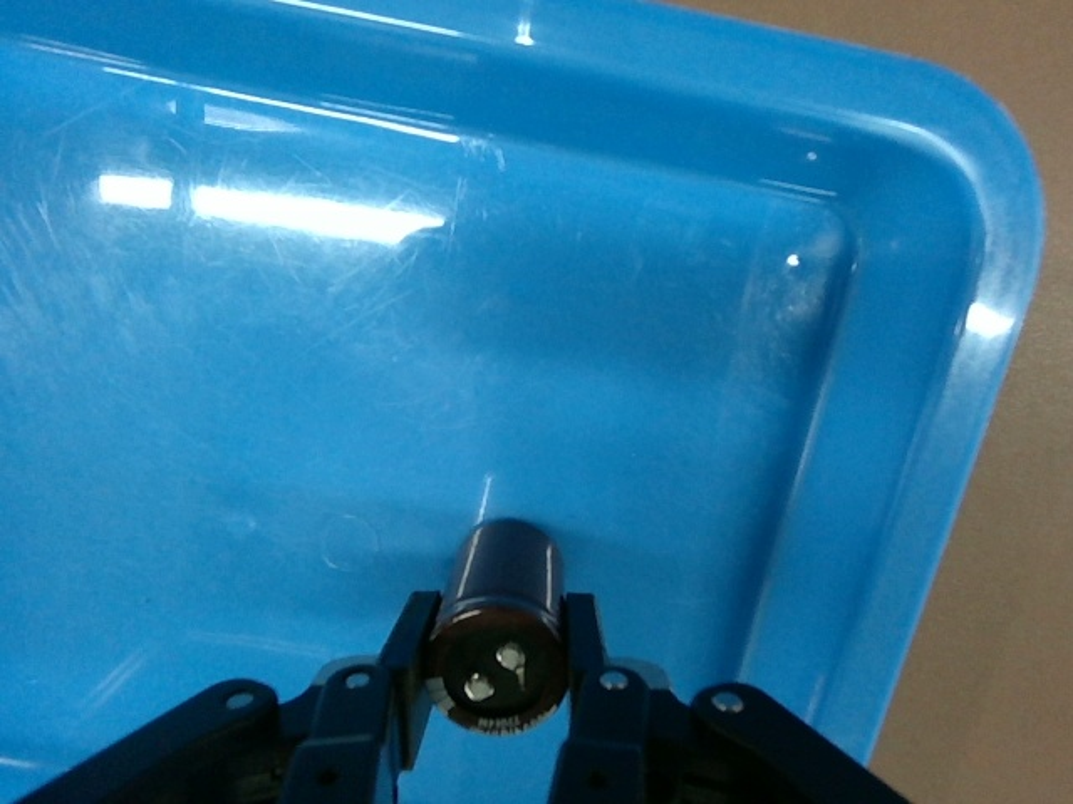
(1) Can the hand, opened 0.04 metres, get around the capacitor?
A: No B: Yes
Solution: B
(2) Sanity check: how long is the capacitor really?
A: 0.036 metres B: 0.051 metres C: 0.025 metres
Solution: B
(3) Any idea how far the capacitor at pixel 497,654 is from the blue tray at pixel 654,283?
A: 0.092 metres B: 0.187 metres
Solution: A
